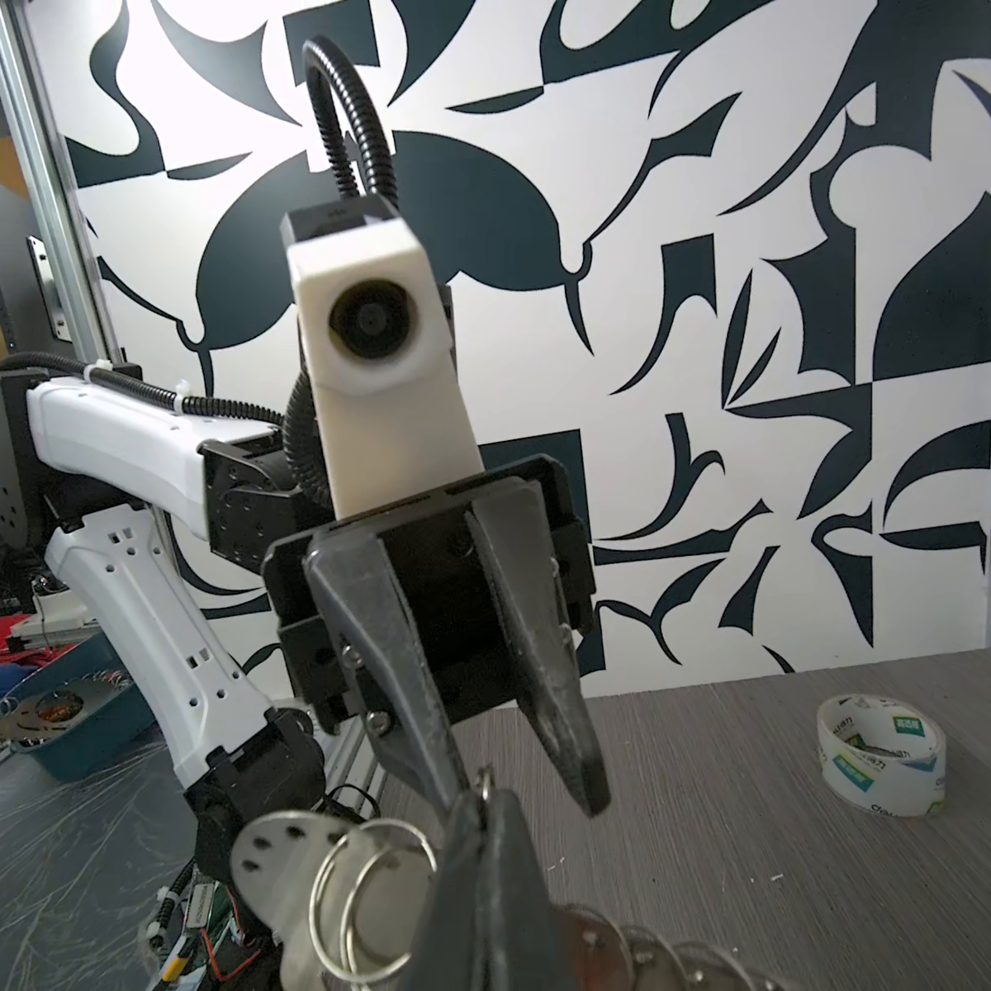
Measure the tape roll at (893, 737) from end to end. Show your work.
Actual span ≈ 9.6 cm
Edge pixels: (881, 698), (881, 813)
Span in the image = 813 − 698 = 115 px
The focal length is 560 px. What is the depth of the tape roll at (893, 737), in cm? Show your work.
Distance = focal length × actual span / span in the image = 560 × 9.6 / 115 = 46.7 cm
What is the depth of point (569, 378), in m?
0.649
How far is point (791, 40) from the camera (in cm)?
55.6
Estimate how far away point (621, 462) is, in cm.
66.7
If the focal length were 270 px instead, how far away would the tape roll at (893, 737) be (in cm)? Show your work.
Distance = focal length × actual span / span in the image = 270 × 9.6 / 115 = 22.5 cm
